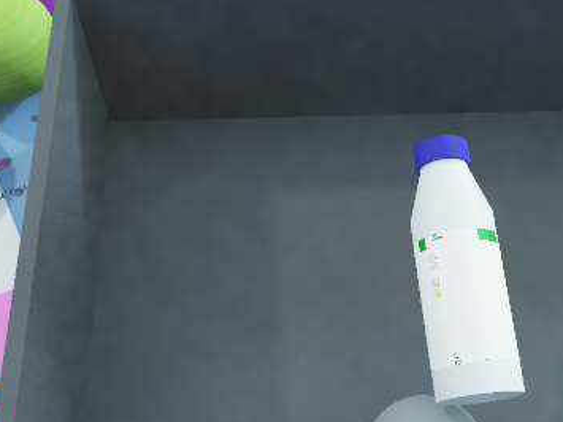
> In three-dimensional space, how far apart are point <248, 76> and the bottle @ <462, 280> (m)? Leave out the unit.
0.232
> Which is nearer in depth, point <29, 216> or point <248, 76>?
point <29, 216>
> Work out how far point <373, 235> is from the camera's viewpoint. In m, please. Leave out the unit.
0.500
> Does the camera see point <86, 343> at a greater distance than the bottle @ <462, 280>? Return a boolean.
true
